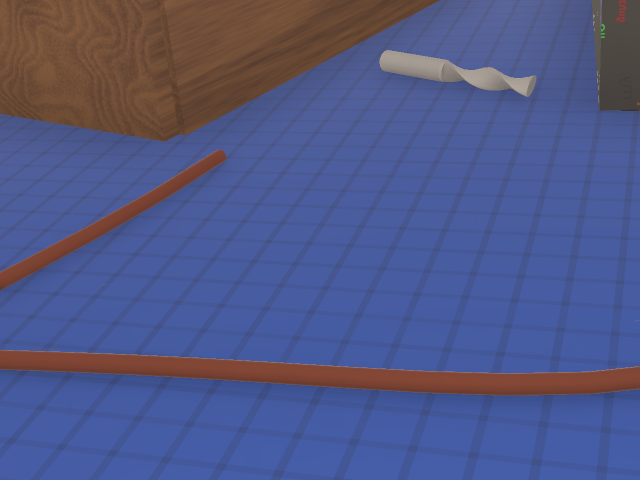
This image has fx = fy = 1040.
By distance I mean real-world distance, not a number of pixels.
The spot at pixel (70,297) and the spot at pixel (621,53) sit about 0.217 m from each other.
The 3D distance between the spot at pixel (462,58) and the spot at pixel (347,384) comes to 0.262 m.
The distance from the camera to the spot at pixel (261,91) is 0.452 m.
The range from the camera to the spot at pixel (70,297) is 0.301 m.
